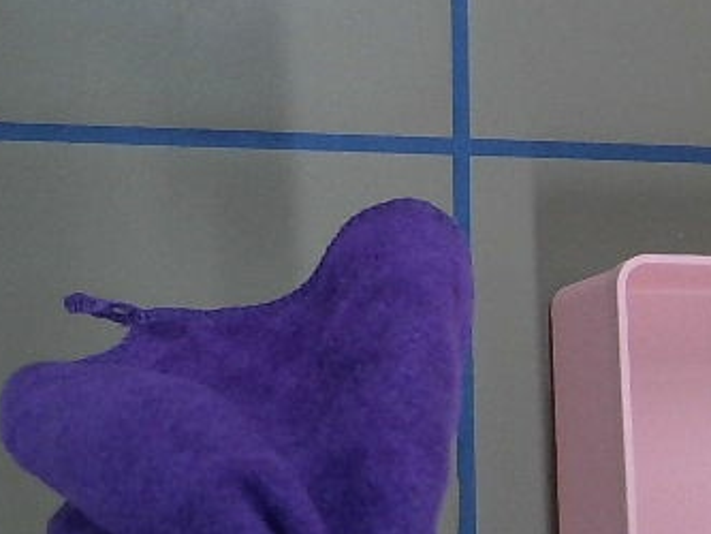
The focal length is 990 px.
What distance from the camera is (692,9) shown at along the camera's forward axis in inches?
23.66

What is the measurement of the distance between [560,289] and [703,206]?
3.97 inches

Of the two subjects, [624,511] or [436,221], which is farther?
[624,511]

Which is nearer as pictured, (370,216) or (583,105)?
(370,216)

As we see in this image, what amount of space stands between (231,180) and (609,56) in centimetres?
23.4

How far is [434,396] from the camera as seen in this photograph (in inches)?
10.14

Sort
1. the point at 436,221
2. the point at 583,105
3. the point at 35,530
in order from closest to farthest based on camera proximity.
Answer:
1. the point at 436,221
2. the point at 35,530
3. the point at 583,105

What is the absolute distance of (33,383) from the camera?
28.8 centimetres

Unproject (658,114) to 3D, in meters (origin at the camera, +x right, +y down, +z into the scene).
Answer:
(0.175, -0.089, 0.591)

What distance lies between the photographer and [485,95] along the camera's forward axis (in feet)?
1.878

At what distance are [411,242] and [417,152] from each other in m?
0.276

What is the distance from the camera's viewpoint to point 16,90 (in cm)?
52.1

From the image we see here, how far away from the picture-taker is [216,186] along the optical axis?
539mm

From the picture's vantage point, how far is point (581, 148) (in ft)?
1.906

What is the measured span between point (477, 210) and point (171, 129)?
177mm

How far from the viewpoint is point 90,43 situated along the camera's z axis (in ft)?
1.740

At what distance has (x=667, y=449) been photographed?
22.46 inches

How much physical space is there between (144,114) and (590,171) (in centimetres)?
25.6

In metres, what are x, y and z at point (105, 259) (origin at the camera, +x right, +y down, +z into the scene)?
(-0.135, -0.003, 0.525)

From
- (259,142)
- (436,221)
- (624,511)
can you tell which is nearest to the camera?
(436,221)

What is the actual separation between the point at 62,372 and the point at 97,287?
0.802 feet

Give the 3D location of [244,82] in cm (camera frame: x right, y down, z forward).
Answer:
(-6.2, -10.4, 54.6)

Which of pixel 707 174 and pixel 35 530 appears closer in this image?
pixel 35 530
